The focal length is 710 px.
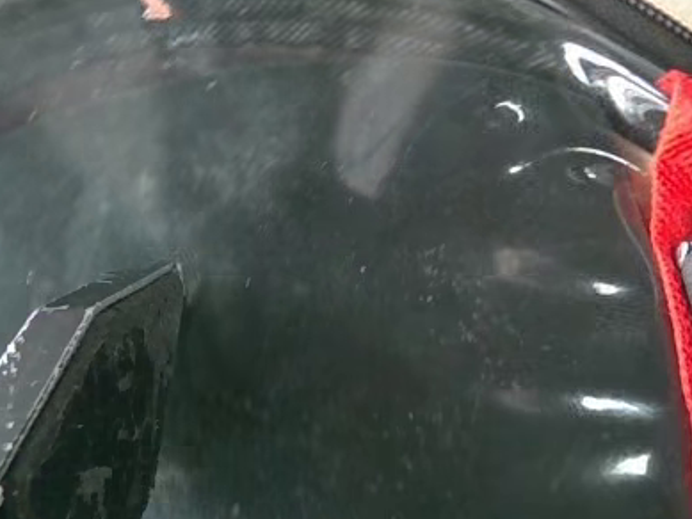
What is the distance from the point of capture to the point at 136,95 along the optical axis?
12.1 centimetres

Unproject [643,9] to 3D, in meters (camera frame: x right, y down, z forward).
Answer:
(0.043, -0.036, 0.100)

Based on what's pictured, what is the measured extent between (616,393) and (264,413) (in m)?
0.049

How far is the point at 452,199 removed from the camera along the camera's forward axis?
0.105 meters

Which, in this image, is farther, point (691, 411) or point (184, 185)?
point (184, 185)

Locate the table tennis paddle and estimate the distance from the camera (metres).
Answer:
[333, 317], 0.105 metres

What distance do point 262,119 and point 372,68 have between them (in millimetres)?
20

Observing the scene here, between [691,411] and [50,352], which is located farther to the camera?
[691,411]

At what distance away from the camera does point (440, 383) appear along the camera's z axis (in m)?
0.099

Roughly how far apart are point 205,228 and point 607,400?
0.212 feet

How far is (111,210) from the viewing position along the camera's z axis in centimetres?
11.7

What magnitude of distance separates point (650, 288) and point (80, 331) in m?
0.073

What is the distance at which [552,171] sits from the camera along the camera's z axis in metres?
0.102

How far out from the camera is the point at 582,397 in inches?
3.73

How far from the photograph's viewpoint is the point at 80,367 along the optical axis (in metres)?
0.069

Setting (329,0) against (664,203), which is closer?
(664,203)

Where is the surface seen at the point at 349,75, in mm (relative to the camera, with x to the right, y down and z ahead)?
(1, -30, 113)

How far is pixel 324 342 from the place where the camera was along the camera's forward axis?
0.340ft
